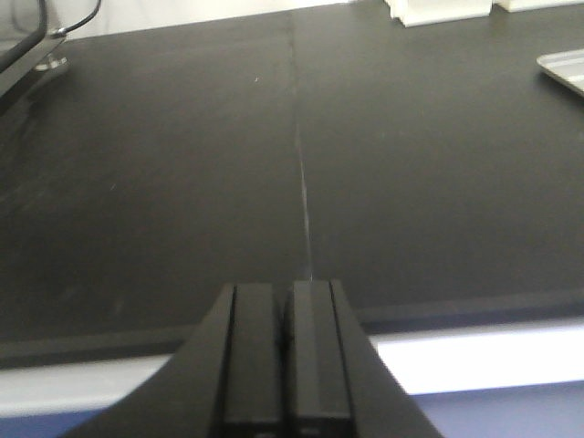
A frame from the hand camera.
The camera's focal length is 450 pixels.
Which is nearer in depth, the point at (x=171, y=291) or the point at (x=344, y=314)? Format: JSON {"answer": "point at (x=344, y=314)"}
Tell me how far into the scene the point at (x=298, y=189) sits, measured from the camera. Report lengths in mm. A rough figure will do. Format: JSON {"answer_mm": 380}
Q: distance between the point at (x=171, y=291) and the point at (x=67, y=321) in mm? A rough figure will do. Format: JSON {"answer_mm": 66}
